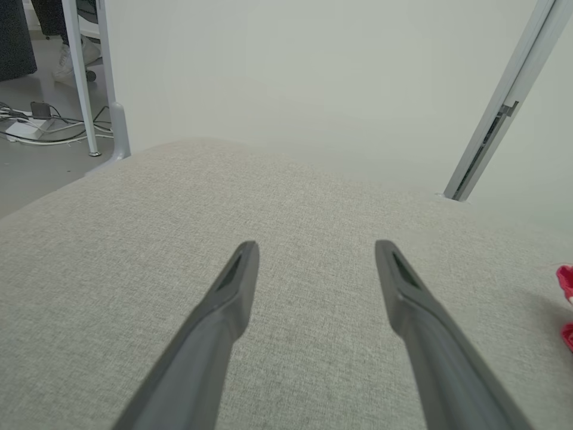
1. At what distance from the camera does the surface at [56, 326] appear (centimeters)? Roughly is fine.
20 cm
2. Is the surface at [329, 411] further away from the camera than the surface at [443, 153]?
no
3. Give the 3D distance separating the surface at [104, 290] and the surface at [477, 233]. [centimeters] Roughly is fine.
38 cm
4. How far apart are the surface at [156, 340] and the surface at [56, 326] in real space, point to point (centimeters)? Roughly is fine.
6 cm
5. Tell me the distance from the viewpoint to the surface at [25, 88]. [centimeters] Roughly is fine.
144 cm
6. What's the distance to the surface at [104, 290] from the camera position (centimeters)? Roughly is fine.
22 cm
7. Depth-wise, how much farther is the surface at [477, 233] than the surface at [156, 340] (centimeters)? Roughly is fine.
14 cm
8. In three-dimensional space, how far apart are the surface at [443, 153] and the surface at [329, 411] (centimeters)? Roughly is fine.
69 cm
